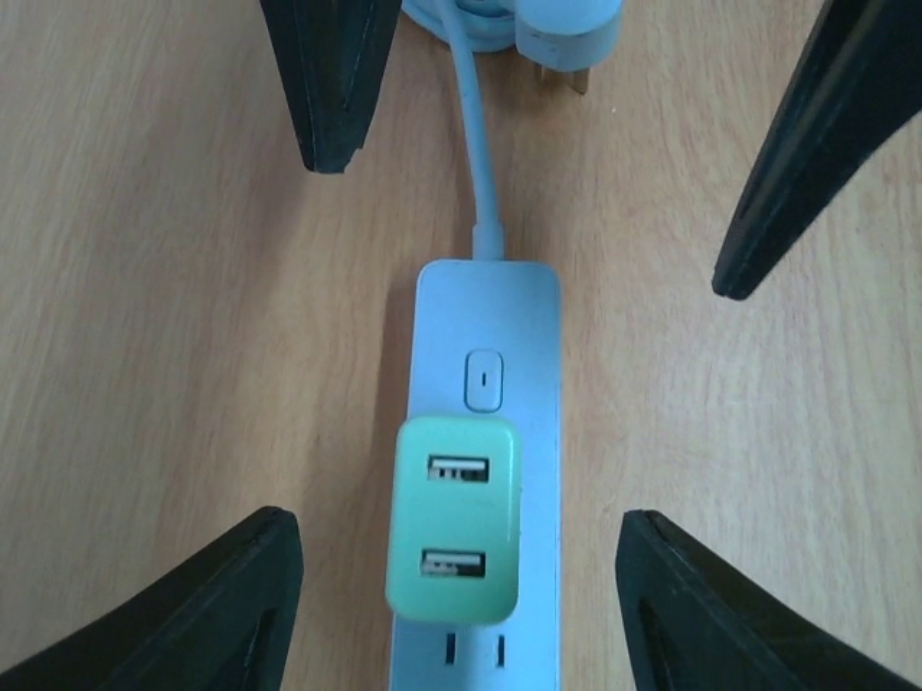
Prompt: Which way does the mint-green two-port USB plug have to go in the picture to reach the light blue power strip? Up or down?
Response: up

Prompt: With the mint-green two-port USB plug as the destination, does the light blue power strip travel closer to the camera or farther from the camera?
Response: closer

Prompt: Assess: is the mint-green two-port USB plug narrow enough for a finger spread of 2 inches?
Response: yes

